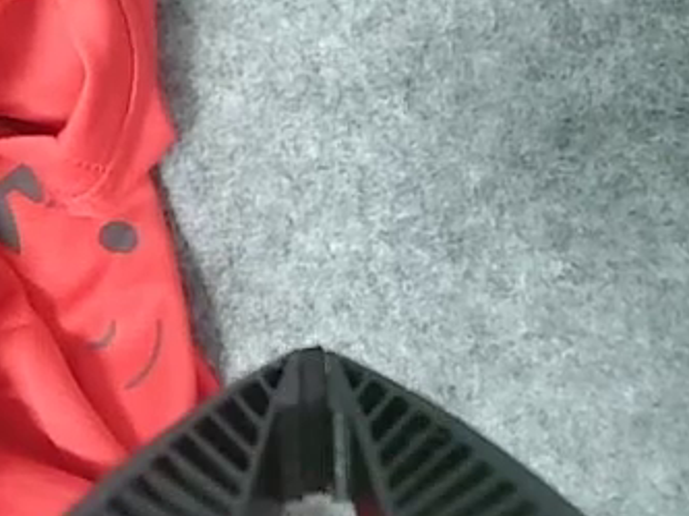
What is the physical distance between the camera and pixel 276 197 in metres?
0.24

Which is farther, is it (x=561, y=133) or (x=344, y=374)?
(x=561, y=133)

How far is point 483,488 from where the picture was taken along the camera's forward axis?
0.10 m

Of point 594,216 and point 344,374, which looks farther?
point 594,216

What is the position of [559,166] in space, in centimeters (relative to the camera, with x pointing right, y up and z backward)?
(5.3, 2.2, -22.6)

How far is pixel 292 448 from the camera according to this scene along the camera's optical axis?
0.12 meters

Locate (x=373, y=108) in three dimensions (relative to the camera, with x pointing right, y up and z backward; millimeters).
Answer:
(7, 38, -235)

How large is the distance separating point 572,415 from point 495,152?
0.07 metres

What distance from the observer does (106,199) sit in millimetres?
224

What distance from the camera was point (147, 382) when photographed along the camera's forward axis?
22.8cm

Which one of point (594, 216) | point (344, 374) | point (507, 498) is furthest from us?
point (594, 216)

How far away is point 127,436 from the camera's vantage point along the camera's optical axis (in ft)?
0.74

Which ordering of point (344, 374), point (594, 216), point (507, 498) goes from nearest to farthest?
point (507, 498) → point (344, 374) → point (594, 216)

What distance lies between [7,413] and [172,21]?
106mm

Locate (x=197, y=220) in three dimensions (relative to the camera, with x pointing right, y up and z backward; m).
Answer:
(-0.038, 0.010, -0.245)

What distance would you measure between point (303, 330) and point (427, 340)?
0.104ft

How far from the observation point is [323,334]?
0.24 m

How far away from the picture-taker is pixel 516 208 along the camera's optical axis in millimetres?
228

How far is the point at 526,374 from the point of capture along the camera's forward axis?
0.23 metres

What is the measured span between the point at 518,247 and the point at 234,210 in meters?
0.07

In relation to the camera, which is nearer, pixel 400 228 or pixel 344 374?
pixel 344 374

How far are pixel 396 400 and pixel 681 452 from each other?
13.0cm

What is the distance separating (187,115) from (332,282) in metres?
0.06
